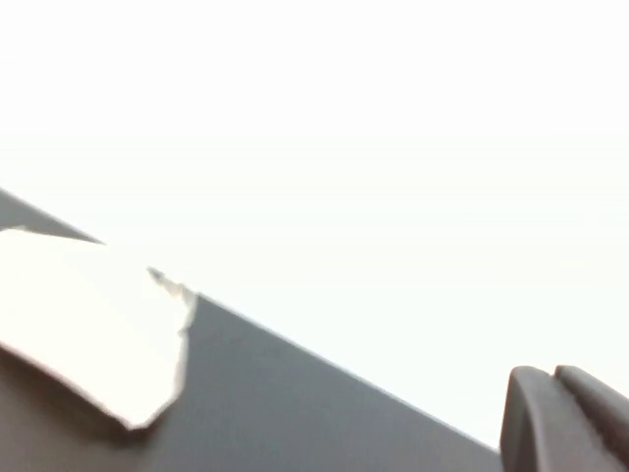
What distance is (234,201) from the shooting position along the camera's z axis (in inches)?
25.79

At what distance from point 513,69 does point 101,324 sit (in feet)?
1.47

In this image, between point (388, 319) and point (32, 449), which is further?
point (388, 319)

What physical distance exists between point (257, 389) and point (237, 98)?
295mm

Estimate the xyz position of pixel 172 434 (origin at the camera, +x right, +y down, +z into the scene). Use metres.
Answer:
(-0.121, 0.160, 0.517)

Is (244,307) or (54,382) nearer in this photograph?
(54,382)

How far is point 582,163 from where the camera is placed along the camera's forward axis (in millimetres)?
530

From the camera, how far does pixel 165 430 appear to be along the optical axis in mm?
518

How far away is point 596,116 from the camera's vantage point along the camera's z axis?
51.3 cm

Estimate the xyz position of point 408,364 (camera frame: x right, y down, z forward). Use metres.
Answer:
(0.105, 0.127, 0.658)

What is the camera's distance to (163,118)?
647 millimetres

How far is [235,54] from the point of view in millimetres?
594

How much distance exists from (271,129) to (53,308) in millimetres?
276

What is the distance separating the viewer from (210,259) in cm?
69.4

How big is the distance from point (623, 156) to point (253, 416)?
1.323 ft

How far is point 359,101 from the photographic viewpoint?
572mm

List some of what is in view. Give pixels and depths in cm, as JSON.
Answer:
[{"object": "pencil case", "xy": [88, 329], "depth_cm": 57.3}]
